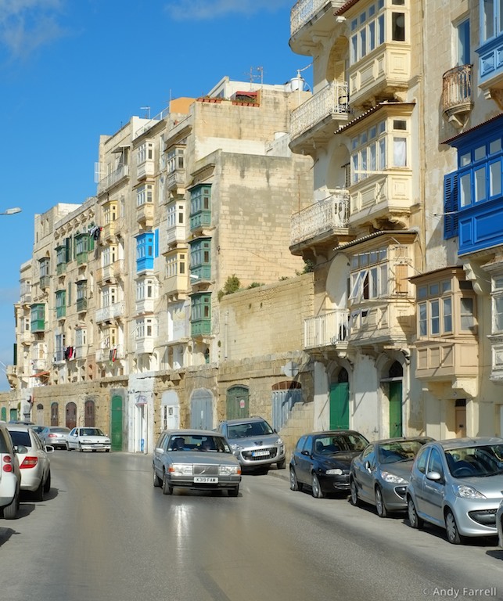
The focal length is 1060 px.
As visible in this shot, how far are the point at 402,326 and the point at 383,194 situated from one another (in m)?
3.81

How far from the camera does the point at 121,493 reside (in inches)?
964

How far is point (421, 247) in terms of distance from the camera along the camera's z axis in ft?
95.5

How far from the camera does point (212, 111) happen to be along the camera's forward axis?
2207 inches

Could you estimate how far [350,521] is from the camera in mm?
18750

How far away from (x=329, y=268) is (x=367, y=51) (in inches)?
309

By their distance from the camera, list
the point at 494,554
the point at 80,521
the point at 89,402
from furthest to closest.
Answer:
the point at 89,402 > the point at 80,521 > the point at 494,554

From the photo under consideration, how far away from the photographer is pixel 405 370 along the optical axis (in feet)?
98.4

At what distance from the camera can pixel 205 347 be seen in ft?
174

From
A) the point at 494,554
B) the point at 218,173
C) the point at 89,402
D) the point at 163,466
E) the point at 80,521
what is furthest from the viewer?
the point at 89,402

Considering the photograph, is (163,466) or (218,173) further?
(218,173)

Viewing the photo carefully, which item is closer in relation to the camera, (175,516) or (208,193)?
(175,516)

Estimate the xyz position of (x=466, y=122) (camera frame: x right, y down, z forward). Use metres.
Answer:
(5.40, -4.47, 26.58)

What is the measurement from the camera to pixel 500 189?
75.8ft

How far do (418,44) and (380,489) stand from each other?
14.6m

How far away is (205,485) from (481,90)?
11.6 metres

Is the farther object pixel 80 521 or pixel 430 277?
pixel 430 277

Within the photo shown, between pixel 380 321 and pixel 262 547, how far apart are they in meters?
16.0

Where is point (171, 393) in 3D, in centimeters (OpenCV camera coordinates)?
(-410, 476, 5438)

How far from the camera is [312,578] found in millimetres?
11641

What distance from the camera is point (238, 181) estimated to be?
52.8m

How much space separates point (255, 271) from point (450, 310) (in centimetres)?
2686

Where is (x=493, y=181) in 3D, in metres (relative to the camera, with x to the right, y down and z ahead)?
(5.35, -2.64, 23.44)
